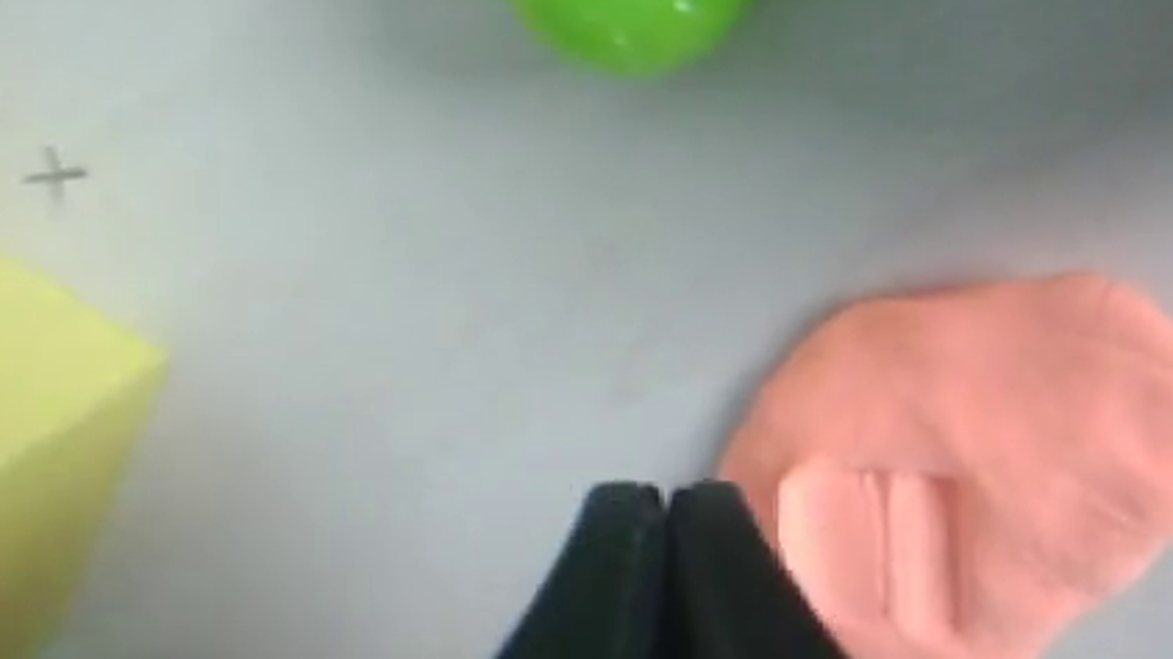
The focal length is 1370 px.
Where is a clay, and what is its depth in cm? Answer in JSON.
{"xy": [965, 465], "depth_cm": 16.7}
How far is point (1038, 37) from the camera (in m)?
0.16
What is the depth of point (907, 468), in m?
0.17
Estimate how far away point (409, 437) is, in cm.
19.8
